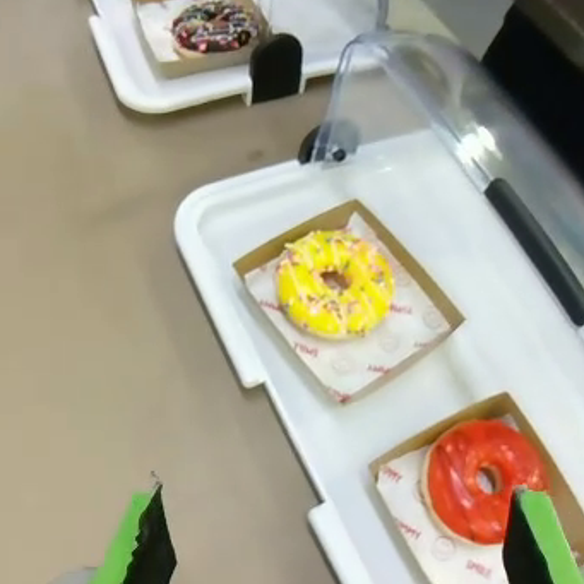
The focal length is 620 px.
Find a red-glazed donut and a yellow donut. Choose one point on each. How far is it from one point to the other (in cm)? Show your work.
Red-glazed donut: at (492, 449), depth ≈ 43.5 cm
Yellow donut: at (336, 286), depth ≈ 48.9 cm
Offset across the image ≈ 16.5 cm
Depth offset = 48.9 − 43.5 = 5.4 cm
Distance = √(offset across the image² + depth offset²) = √(16.5² + 5.4²) = 17.4 cm
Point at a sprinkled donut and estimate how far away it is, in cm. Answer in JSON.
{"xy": [208, 28], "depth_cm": 58.4}
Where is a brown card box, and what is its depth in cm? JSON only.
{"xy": [500, 406], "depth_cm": 46.0}
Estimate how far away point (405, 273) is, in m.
0.512
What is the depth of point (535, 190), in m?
0.365
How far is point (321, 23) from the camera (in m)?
0.666
